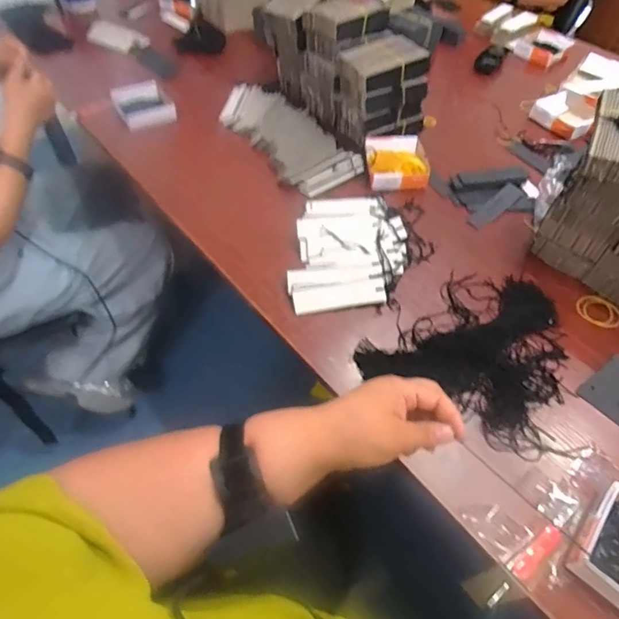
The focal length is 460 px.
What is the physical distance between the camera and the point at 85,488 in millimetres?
347

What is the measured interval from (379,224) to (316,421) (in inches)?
16.07

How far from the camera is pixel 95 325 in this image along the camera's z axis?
99.0cm

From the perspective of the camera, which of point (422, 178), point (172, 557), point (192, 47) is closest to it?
point (172, 557)

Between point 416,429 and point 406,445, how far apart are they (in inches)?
0.60

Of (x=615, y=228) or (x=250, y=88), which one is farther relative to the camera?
(x=250, y=88)

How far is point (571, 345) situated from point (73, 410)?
41.78 inches

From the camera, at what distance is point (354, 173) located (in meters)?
0.813

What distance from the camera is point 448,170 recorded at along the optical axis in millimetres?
856

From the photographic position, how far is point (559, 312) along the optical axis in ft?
2.088

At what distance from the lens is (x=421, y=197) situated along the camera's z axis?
0.782 metres

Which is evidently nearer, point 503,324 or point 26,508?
point 26,508

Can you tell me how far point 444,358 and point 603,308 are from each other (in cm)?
26.3

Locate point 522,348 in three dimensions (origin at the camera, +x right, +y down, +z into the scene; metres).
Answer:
(0.276, 0.050, 0.592)

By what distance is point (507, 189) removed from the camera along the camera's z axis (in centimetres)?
79.7

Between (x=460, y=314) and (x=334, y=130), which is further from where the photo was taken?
(x=334, y=130)

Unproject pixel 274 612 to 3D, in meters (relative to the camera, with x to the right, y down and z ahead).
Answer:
(-0.027, 0.234, 0.353)

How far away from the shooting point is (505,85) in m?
1.074

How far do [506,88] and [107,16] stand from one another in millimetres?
1032

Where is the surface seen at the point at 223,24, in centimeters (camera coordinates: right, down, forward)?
(-22.1, -72.9, 117.0)

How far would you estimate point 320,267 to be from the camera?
0.648 metres

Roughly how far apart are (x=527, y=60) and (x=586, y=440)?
3.342ft

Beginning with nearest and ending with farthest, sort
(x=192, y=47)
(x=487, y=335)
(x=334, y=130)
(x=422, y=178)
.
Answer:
(x=487, y=335)
(x=422, y=178)
(x=334, y=130)
(x=192, y=47)
